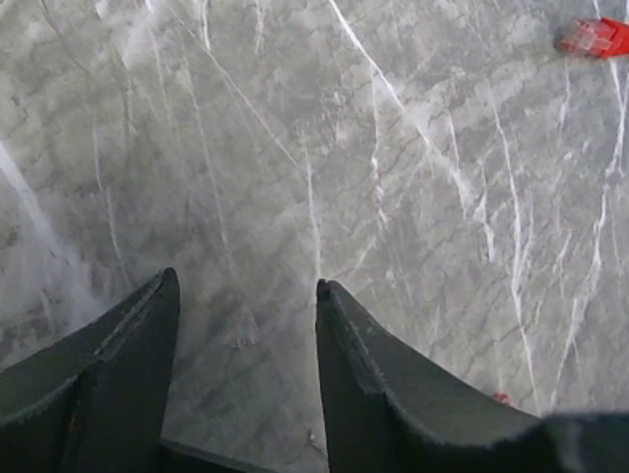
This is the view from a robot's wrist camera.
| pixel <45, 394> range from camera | 8 cm |
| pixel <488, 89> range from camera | 22 cm |
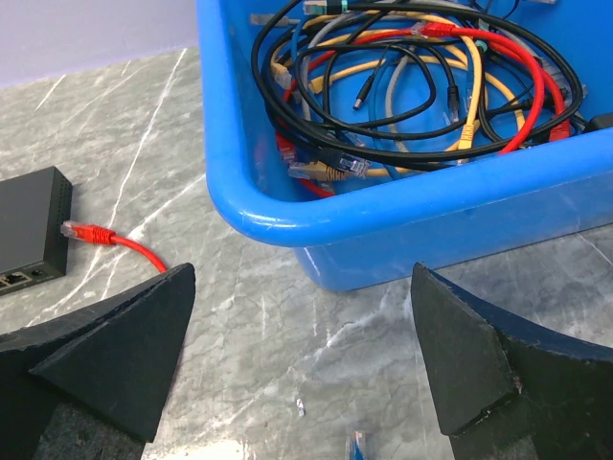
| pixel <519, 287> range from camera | 24 cm |
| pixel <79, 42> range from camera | 43 cm |
